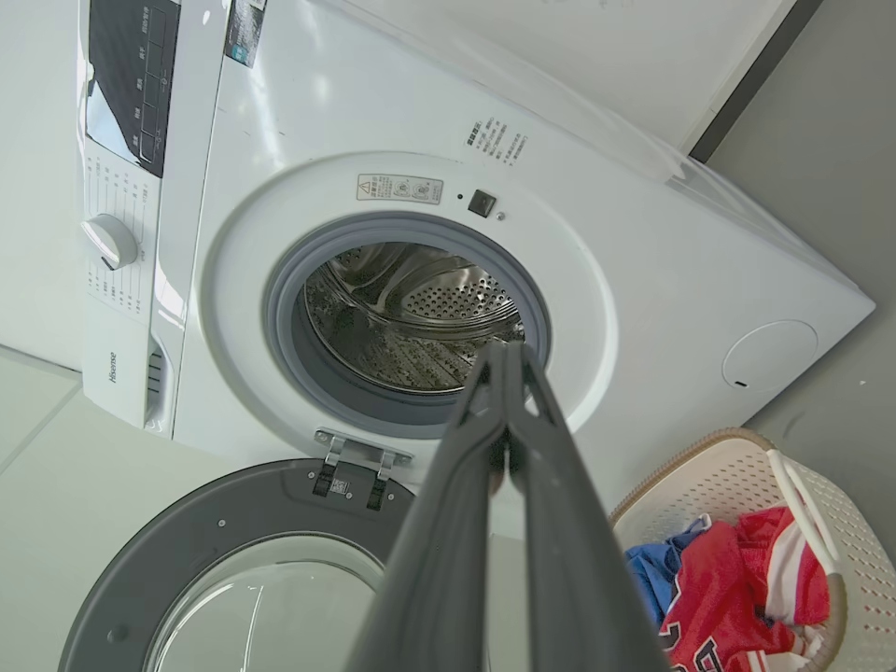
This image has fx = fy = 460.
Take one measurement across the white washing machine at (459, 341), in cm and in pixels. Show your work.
True size ≈ 89.6 cm
Opposite edges: (86, 332), (826, 350)
Apparent size = √((826 - 86)² + (350 - 332)²) = 740 px
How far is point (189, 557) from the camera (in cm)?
53.0
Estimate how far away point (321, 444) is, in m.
0.663
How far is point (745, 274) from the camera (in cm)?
48.0
